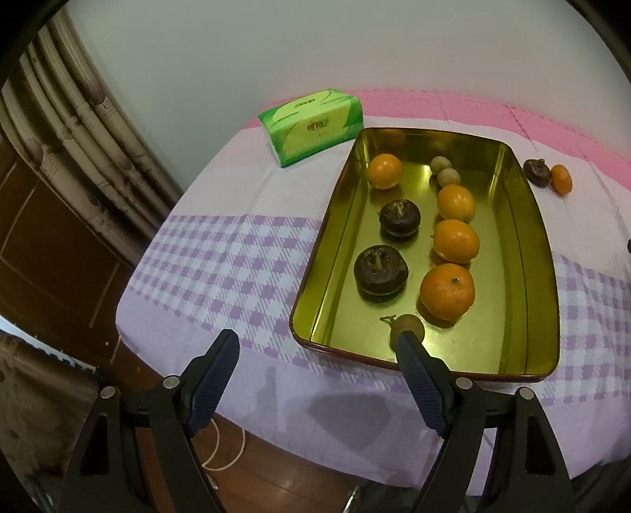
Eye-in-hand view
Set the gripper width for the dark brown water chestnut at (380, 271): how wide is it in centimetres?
4.0cm

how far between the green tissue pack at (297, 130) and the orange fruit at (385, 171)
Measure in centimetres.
13.4cm

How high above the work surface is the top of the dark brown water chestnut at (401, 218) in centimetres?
2.4cm

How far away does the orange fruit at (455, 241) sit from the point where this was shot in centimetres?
16.0cm

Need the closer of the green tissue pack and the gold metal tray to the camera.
The gold metal tray

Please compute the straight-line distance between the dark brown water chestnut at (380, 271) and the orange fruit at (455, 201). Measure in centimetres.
9.4cm

